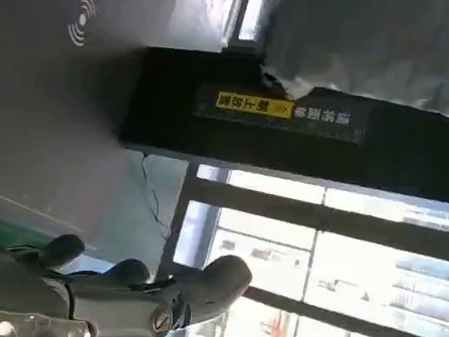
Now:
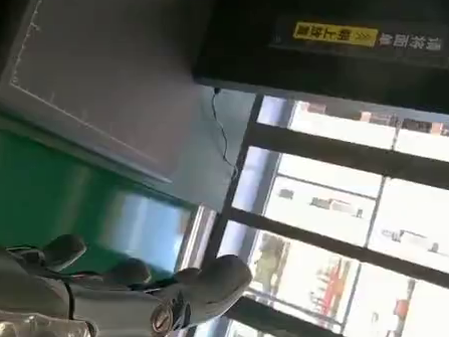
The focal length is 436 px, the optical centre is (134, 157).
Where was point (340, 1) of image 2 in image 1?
[258, 74]
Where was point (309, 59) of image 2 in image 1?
[231, 128]
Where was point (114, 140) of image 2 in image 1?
[29, 210]
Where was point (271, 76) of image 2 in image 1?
[195, 144]
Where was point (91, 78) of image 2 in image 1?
[2, 147]
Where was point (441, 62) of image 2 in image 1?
[351, 136]
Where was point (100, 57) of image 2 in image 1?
[13, 125]
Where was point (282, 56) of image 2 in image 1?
[205, 124]
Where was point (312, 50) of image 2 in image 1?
[233, 120]
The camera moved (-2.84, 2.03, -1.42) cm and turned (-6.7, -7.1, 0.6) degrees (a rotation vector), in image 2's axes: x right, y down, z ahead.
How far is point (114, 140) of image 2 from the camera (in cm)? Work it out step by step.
Match in image 1: (29, 210)
Lens distortion: small
Without the rotation = (29, 210) rotated by (6.7, 7.1, -0.6) degrees = (86, 159)
Parallax in x = 86 - 114 = -28 px
Pixels from centre = 86 - 134 = -48 px
Depth = (focal length * move right - pixels from centre * move ahead) / parallax = (436 * (-2.84) - (-48) * (-1.42)) / (-28) = (-1238.24 - 68.16) / (-28) = -1306.4 / (-28) = 46.7 cm
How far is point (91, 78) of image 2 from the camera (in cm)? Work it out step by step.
Match in image 1: (2, 147)
Lens distortion: small
Without the rotation = (2, 147) rotated by (6.7, 7.1, -0.6) degrees = (58, 98)
Parallax in x = 58 - 91 = -33 px
Pixels from centre = 58 - 134 = -76 px
Depth = (focal length * move right - pixels from centre * move ahead) / parallax = (436 * (-2.84) - (-76) * (-1.42)) / (-33) = (-1238.24 - 107.92) / (-33) = -1346.16 / (-33) = 40.8 cm
